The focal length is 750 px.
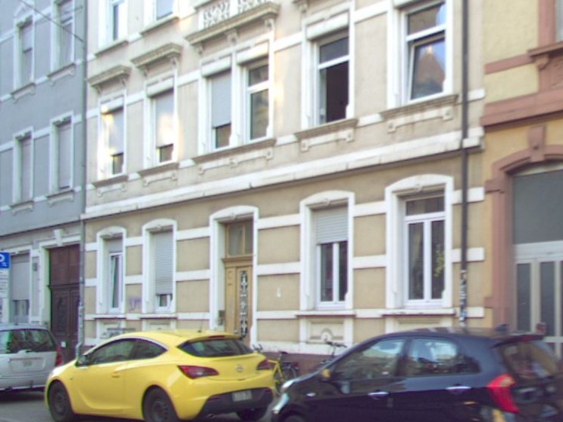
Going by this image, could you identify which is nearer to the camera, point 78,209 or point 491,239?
point 491,239

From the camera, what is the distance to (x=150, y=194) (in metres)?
19.9

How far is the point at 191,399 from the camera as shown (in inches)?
404

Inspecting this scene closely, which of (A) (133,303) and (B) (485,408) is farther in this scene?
(A) (133,303)

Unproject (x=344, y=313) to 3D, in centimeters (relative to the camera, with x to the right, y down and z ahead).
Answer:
(119, 186, 1407)

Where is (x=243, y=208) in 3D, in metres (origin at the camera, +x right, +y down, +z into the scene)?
(-0.77, -0.04, 16.87)

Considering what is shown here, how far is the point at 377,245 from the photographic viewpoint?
542 inches

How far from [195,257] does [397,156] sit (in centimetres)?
658

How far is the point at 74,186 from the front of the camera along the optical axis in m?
23.0

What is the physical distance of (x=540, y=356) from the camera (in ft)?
24.1

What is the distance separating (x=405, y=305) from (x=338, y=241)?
222cm

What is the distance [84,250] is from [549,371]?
17.3m

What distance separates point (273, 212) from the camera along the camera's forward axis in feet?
52.9

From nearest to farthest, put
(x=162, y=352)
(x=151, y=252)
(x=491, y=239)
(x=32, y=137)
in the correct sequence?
(x=162, y=352) → (x=491, y=239) → (x=151, y=252) → (x=32, y=137)

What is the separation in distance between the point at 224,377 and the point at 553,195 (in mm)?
5655

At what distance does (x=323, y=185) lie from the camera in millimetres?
15032

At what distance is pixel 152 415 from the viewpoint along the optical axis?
1072 centimetres

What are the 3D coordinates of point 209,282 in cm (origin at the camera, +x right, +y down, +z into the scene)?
(-160, 160, 1761)

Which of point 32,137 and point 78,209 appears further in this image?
point 32,137

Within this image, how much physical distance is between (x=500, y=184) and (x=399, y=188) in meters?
2.16

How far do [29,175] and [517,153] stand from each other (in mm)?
18398

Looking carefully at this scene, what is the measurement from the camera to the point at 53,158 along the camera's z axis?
956 inches

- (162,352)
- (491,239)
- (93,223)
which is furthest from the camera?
(93,223)
